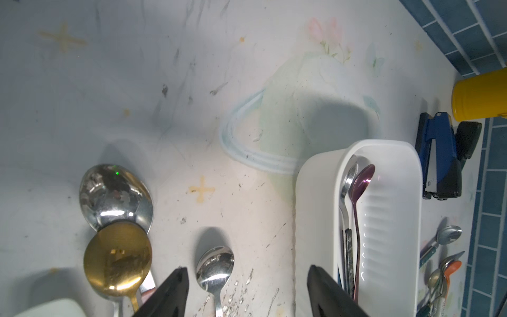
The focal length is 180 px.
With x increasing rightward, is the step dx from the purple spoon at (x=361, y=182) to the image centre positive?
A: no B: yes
A
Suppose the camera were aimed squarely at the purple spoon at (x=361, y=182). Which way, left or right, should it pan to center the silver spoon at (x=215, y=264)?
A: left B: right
A
